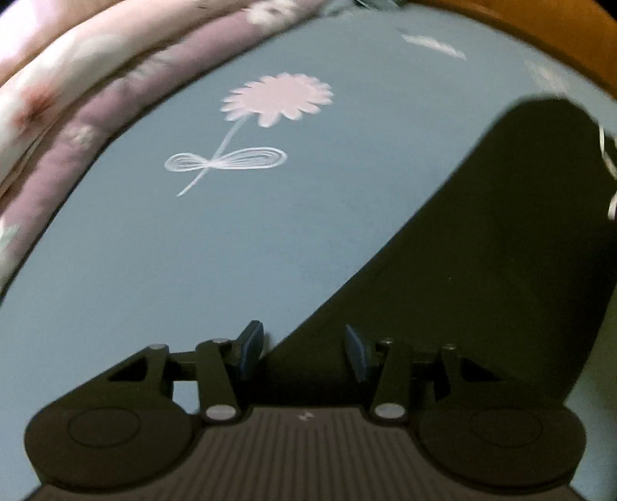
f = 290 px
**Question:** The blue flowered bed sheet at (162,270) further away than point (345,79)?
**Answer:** No.

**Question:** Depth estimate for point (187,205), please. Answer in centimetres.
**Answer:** 27.0 centimetres.

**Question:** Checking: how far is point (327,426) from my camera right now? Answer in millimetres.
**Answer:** 58 millimetres.

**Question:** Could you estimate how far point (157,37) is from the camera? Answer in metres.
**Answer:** 0.282 metres.

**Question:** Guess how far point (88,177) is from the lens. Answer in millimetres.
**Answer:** 331 millimetres.

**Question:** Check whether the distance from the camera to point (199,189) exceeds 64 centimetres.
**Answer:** No.

